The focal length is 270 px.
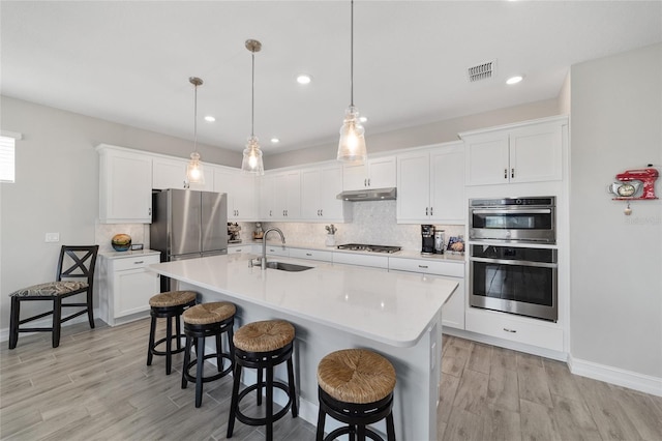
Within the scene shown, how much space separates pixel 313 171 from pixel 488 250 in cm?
296

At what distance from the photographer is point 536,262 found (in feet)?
8.82

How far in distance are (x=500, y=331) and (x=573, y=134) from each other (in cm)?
208

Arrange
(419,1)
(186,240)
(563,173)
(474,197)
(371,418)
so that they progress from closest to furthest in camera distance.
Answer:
(371,418) → (419,1) → (563,173) → (474,197) → (186,240)

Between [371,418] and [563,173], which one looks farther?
[563,173]

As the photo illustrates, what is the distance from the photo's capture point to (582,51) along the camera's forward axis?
2225mm

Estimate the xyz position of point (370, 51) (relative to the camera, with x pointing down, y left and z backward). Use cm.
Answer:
(-141, -33, -221)

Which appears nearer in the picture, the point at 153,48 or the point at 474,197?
the point at 153,48

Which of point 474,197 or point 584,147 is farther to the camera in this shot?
point 474,197

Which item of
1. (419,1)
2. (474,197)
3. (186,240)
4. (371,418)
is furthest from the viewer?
(186,240)

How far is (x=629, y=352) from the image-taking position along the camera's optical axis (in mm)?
2242

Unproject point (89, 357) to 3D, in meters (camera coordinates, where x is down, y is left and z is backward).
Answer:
(1.38, 2.44, -2.69)

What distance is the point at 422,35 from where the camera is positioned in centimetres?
203

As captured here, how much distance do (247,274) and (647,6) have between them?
11.1 feet

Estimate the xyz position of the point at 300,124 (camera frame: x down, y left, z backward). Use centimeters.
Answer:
(-144, 46, -400)

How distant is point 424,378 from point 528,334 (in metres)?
2.05

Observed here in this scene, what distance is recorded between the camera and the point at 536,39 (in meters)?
2.08

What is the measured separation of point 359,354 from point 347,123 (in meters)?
1.41

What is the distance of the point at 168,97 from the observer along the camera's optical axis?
3082 mm

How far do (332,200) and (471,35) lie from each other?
9.45 feet

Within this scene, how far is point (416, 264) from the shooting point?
3373 millimetres

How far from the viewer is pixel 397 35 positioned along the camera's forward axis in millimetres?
2035

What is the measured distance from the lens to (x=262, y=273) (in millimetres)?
2221
